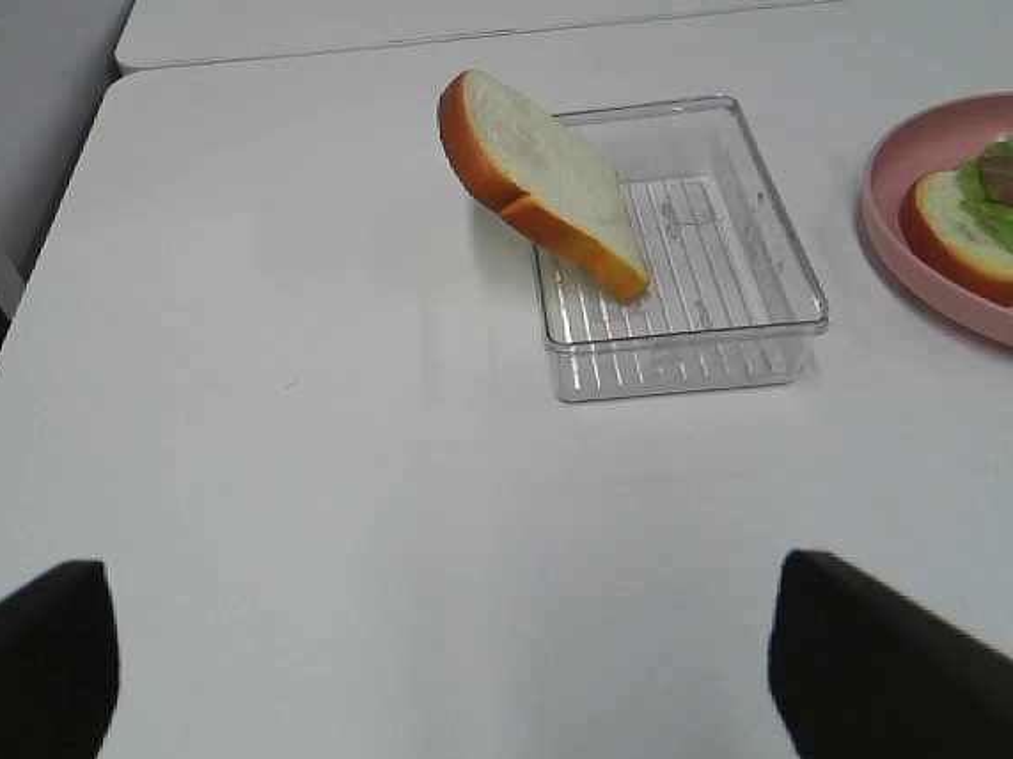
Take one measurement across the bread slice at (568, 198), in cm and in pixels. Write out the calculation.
Actual size ≈ 14.0 cm
Endpoints: (438, 101), (643, 254)
Size in pixels = sqrt((643 - 438)^2 + (254 - 101)^2) = 256 px
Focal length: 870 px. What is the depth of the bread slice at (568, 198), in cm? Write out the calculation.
Distance = focal length * actual size / size in pixels = 870 * 14.0 / 256 = 47.6 cm
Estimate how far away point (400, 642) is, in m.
0.371
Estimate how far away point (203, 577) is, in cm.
40.0
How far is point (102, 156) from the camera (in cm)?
62.4
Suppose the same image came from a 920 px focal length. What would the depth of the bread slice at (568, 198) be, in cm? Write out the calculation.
Distance = focal length * actual size / size in pixels = 920 * 14.0 / 256 = 50.3 cm
